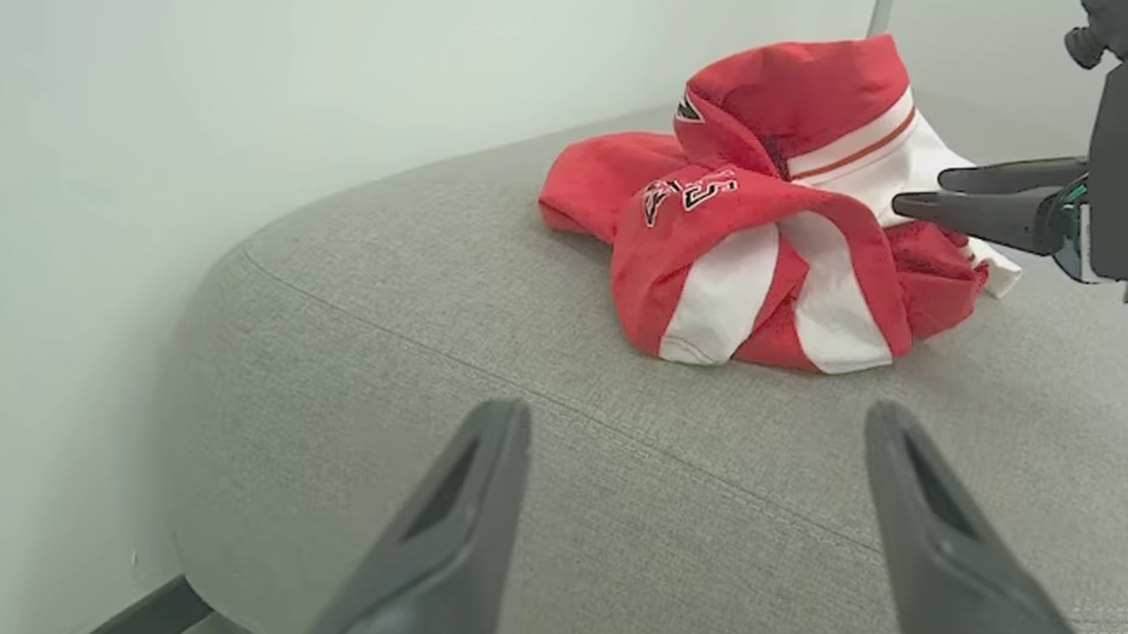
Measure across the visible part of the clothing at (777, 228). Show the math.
True span ≈ 18.5 cm
Opposite edges: (619, 320), (937, 136)
Span in pixels = √((937 − 619)² + (320 − 136)²) = 367 px
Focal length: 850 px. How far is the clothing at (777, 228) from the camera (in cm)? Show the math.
Distance = focal length × true span ÷ span in pixels = 850 × 18.5 ÷ 367 = 42.8 cm
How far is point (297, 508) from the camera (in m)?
0.453
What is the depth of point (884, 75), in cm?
39.9
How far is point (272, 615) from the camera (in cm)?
49.3
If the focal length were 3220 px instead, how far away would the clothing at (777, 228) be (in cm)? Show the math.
Distance = focal length × true span ÷ span in pixels = 3220 × 18.5 ÷ 367 = 162.3 cm
